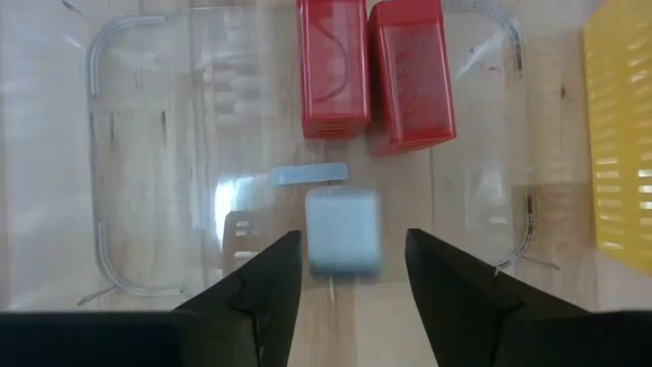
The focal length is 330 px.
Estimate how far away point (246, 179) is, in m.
0.17
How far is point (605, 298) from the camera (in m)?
0.18
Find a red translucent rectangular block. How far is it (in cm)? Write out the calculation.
Location: (336, 108)
Edge pixels: (301, 70), (367, 67)
Size in pixels = √((367 - 301)² + (70 - 67)²) = 66 px
True size ≈ 2.5 cm
Distance from the camera = focal length × true size / size in pixels = 330 × 2.5 / 66 = 12.5 cm
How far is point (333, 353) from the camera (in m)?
0.17
